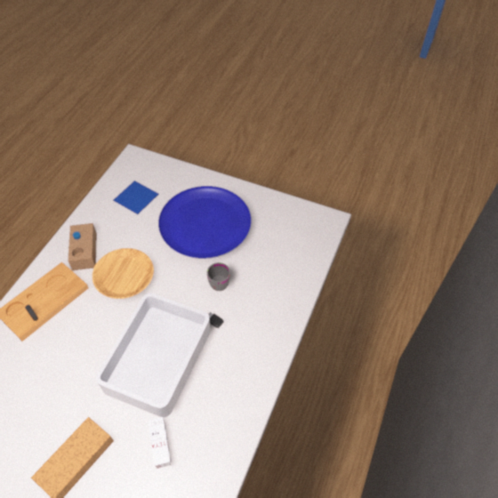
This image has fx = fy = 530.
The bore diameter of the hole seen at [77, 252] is 26 millimeters.
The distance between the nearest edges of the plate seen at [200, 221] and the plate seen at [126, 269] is 49 millimeters.
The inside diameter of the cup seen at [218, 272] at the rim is 45 millimeters.
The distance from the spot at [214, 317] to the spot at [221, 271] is 112 millimeters.
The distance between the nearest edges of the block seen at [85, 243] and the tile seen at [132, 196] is 96 millimeters.
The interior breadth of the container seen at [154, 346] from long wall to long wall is 133 millimeters.
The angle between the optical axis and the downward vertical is 36°.
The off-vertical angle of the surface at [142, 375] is 90°.
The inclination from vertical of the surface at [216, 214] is 90°.
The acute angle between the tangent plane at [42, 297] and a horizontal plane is 0°.
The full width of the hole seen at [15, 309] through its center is 37 millimeters.
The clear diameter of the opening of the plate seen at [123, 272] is 126 millimeters.
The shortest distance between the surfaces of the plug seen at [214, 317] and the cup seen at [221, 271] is 53 millimeters.
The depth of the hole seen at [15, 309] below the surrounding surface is 8 millimeters.
